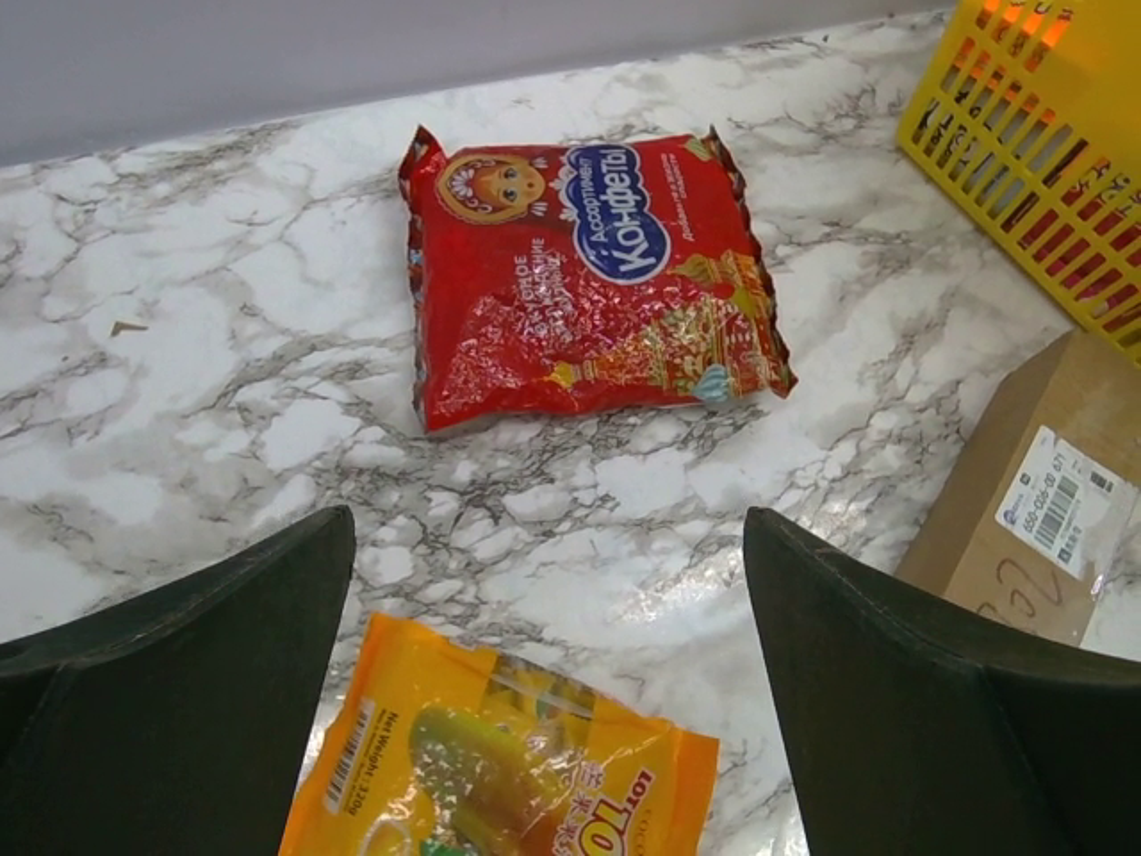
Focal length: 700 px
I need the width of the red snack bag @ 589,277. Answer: About 0.233 m.
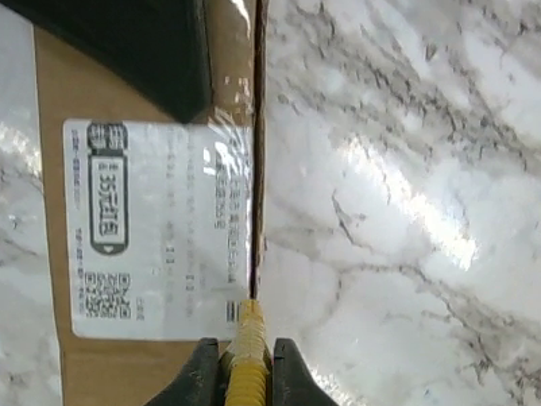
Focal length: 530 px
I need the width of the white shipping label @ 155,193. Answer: About 0.062 m.
